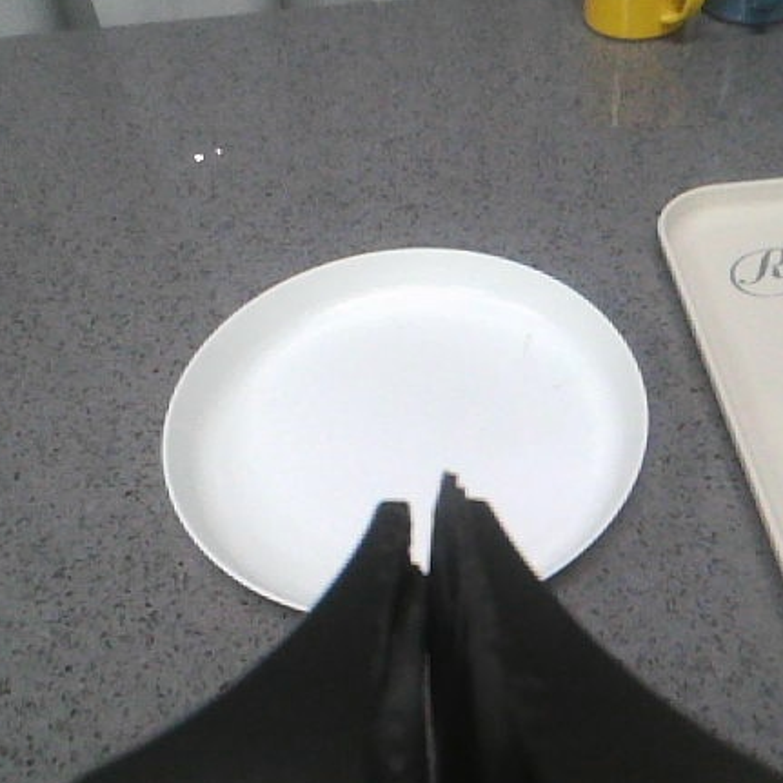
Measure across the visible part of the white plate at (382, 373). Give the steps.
Actual span ≈ 18.5 cm
Edges: (162, 454), (644, 389)
Span in pixels = sqrt((644 - 162)^2 + (454 - 389)^2) = 486 px
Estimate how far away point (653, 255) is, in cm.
42.3
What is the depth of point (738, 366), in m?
0.366
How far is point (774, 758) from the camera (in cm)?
26.1
